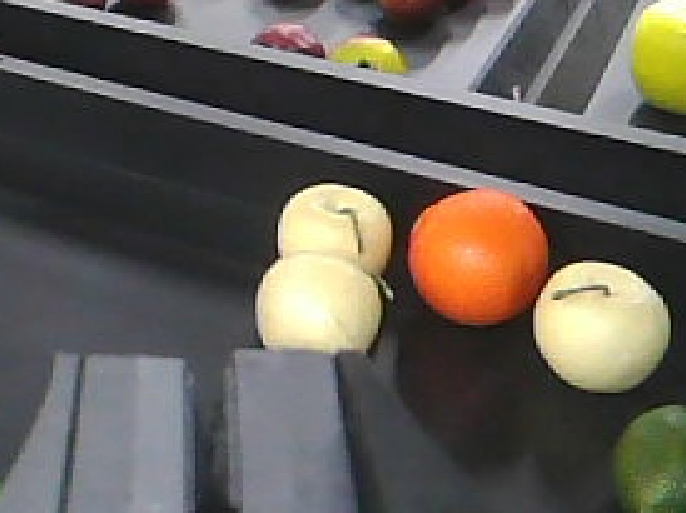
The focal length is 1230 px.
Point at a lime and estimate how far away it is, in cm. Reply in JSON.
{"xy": [679, 459], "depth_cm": 67.3}
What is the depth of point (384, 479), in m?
0.096
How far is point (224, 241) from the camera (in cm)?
95.0
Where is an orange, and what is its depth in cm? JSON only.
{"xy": [479, 246], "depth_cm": 81.4}
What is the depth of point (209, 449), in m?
0.102
